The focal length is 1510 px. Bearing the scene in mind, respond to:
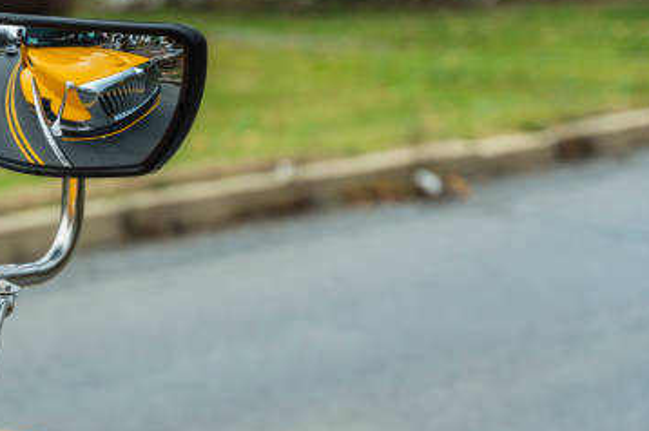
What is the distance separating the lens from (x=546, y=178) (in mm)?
9003

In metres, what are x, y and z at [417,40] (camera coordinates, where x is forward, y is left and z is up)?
(14.49, -0.88, 1.66)

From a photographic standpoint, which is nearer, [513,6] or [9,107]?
[9,107]

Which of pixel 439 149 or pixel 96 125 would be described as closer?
pixel 96 125

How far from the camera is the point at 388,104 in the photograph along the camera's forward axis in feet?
34.9

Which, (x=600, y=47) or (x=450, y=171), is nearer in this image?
(x=450, y=171)

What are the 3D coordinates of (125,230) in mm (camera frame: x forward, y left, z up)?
(7387, 974, -75)

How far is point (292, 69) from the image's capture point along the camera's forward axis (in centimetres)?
1250

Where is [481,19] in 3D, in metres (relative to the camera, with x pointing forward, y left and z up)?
(15.93, -1.63, 2.05)

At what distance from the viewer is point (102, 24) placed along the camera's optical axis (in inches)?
59.3

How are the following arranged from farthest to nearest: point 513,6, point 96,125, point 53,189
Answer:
point 513,6 → point 53,189 → point 96,125

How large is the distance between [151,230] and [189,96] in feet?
19.6

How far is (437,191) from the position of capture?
8462mm

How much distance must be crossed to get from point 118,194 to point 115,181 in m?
0.40

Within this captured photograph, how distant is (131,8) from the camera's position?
18.2m

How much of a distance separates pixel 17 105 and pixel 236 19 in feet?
50.1

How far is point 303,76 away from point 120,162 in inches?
416

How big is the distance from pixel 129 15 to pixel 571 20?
18.7 feet

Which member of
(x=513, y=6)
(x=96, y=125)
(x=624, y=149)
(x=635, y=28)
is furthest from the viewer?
(x=513, y=6)

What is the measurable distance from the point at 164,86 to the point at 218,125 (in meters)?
8.29

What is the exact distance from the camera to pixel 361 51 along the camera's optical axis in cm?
1358

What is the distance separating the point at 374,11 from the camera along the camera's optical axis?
1742cm

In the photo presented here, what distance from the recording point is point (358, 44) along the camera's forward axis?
14251 millimetres
